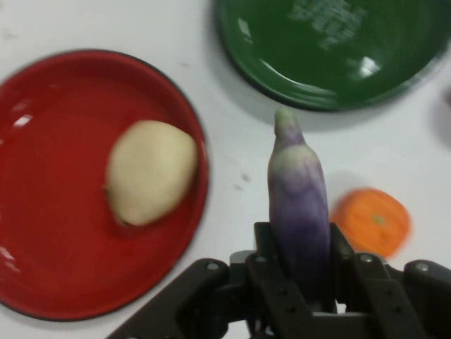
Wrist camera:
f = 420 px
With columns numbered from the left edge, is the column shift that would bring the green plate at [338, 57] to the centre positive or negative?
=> negative
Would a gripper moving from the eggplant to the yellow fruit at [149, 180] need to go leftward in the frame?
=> yes
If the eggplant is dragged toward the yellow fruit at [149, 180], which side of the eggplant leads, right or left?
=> left
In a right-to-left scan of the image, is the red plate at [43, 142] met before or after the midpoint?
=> after
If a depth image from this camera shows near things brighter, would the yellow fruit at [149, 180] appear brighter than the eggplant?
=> no
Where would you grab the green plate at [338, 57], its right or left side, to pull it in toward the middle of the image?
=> left
